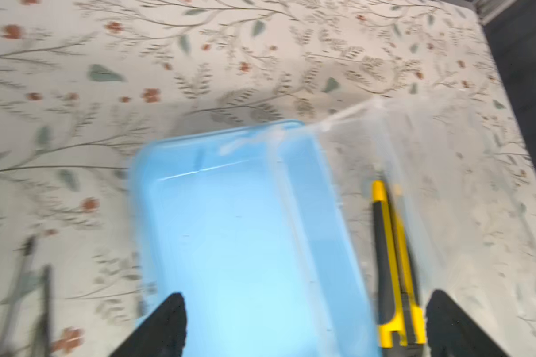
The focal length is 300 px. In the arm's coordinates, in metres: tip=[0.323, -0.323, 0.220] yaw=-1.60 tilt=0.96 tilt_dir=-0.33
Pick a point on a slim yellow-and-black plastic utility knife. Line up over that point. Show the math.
Slim yellow-and-black plastic utility knife: at (401, 313)
Going straight down, the gripper lands at: (211, 294)
Offset right in the image ≈ 0.133 m
Offset up in the image ≈ -0.013 m
Image right, in the arm's axes = (cos(yaw), sin(yaw)) = (cos(-1.60), sin(-1.60)) = (-0.029, -1.000)
Image up, in the arm's axes = (-sin(yaw), cos(yaw)) = (1.000, -0.029)
Move = offset right × image right + offset up × image up = 0.133 × (-0.029, -1.000) + (-0.013) × (1.000, -0.029) = (-0.017, -0.133) m
Target = tip + move = (0.323, -0.323) + (-0.017, -0.133) = (0.306, -0.456) m
Distance to move = √((-0.017)² + (-0.133)²) = 0.134 m
Lined up before moving (within 0.02 m)? 0.134 ≥ 0.02, so no
